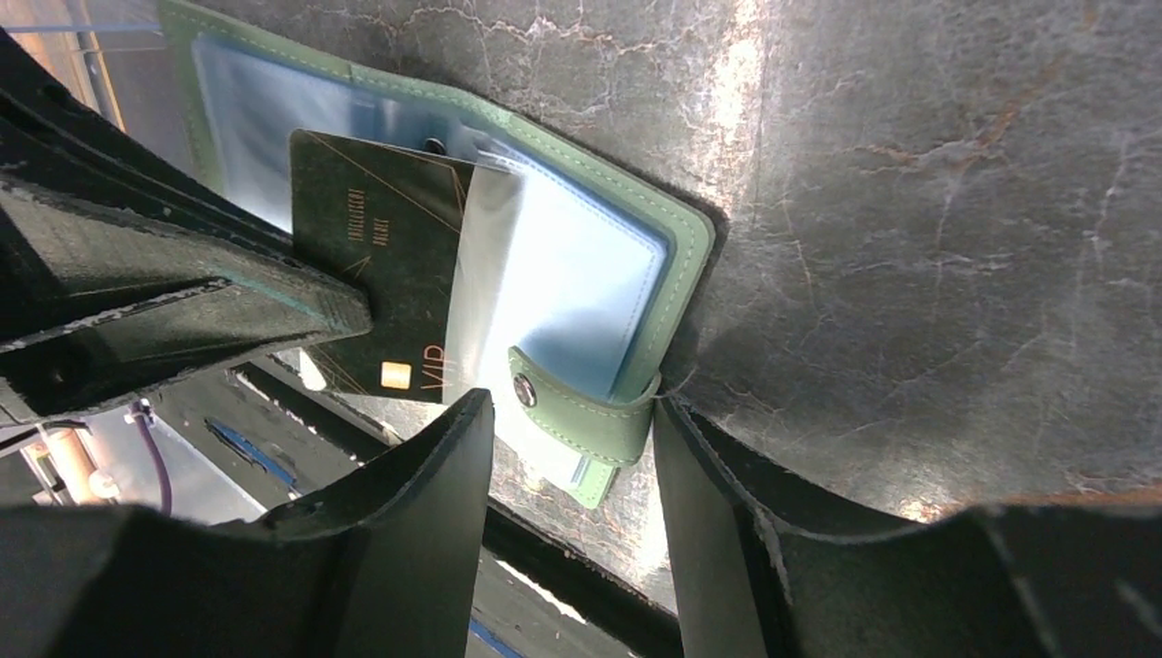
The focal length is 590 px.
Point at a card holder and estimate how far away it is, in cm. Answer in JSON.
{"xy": [578, 398], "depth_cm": 15.0}
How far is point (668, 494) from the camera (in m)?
0.123
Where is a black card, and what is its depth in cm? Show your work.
Location: (377, 192)
Endpoints: (302, 258), (453, 278)
Apparent span = √((453 − 302)² + (278 − 258)²) = 152 px
Real span ≈ 4.0 cm
Distance from the camera = focal length × real span / apparent span = 590 × 4.0 / 152 = 15.5 cm
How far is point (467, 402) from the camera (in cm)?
13.0
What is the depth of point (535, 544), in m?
0.231
